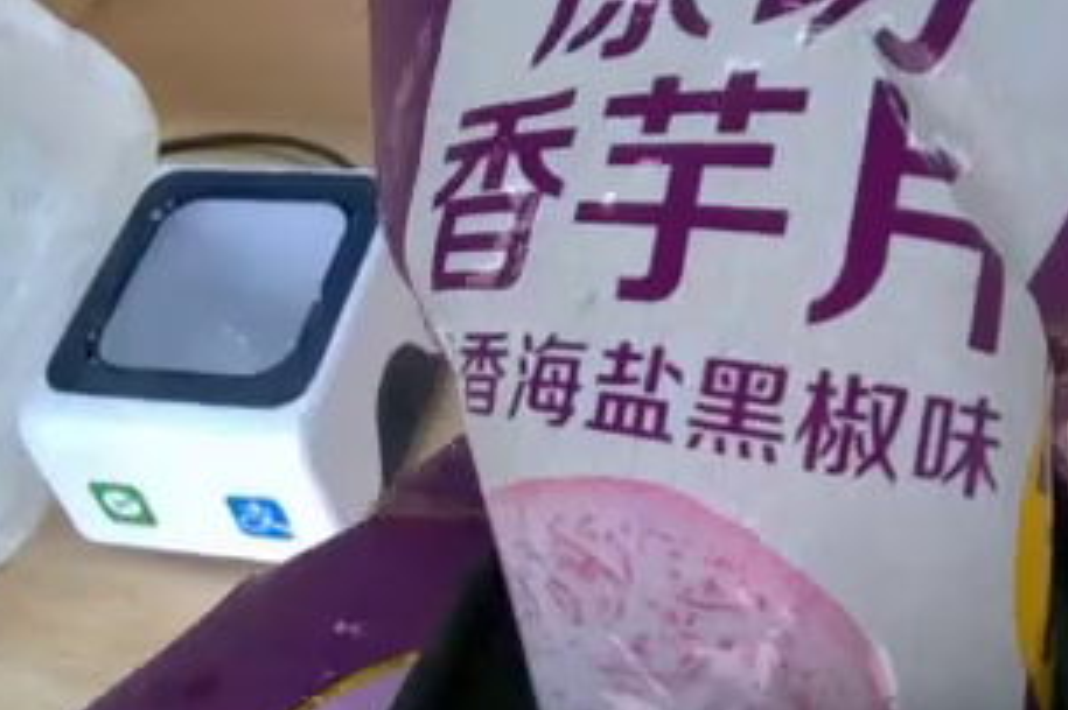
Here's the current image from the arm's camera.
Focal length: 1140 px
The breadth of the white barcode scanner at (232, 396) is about 4.1 in.
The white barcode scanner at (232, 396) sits 12.3 in from the camera.
